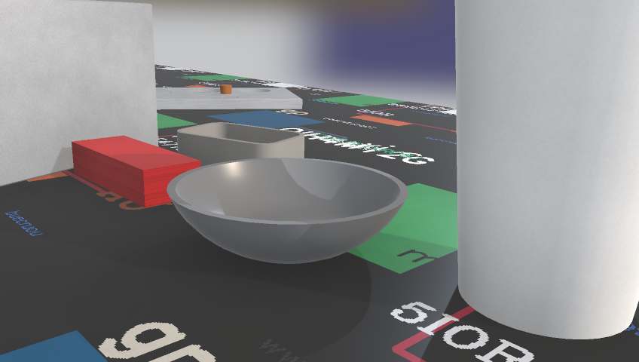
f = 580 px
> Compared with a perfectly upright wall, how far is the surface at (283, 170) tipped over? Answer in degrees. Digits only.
29
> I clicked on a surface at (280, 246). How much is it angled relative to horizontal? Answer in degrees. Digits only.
52
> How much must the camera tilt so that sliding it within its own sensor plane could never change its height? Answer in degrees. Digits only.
75
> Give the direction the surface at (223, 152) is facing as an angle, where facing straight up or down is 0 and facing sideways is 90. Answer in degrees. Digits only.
90
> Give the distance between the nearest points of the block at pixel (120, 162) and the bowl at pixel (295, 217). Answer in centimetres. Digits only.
2.9
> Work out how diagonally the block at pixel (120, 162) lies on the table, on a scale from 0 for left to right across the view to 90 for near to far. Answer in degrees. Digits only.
46
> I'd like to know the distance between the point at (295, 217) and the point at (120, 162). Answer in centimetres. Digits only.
9.1
